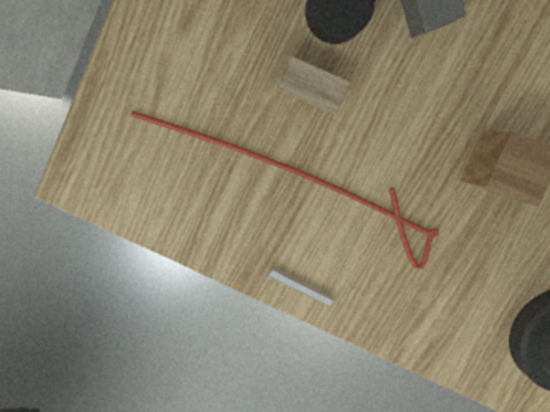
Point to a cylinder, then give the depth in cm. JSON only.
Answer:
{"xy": [339, 5], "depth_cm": 31.8}

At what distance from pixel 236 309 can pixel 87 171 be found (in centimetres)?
86.5

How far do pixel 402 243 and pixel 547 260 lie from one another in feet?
0.408

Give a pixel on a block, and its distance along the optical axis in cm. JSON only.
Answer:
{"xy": [313, 86], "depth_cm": 32.7}

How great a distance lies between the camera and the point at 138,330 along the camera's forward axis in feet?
3.789

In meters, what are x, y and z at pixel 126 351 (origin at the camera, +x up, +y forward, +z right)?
(-0.389, 1.163, -0.397)

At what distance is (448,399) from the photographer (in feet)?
4.048

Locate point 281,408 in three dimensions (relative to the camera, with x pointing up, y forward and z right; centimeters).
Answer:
(-55.8, 121.3, 1.8)

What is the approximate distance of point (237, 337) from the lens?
1173mm

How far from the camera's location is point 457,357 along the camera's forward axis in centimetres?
39.1

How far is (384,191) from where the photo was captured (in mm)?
363

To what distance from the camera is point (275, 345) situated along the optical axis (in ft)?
3.877

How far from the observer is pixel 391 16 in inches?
13.46

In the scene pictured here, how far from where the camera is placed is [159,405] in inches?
46.97

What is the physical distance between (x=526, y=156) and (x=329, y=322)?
19.5 centimetres

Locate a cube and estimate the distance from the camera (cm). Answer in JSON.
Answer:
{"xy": [433, 5], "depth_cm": 31.4}
